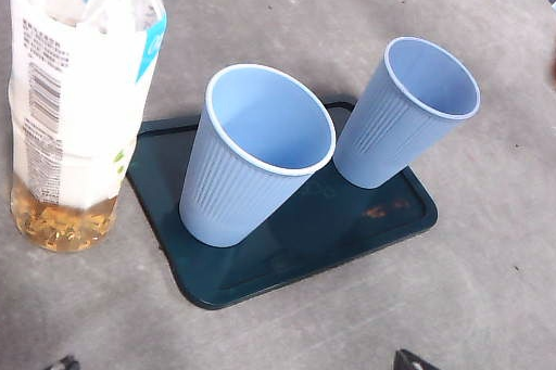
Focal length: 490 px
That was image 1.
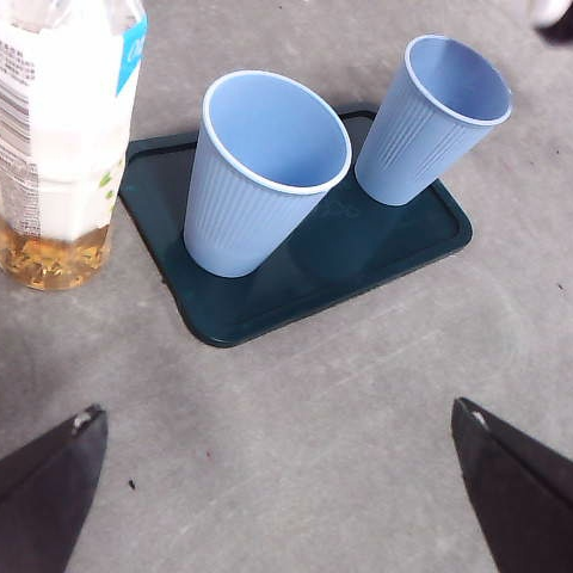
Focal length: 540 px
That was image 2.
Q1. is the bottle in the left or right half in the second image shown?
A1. Left.

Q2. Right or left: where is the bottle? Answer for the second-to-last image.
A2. Left.

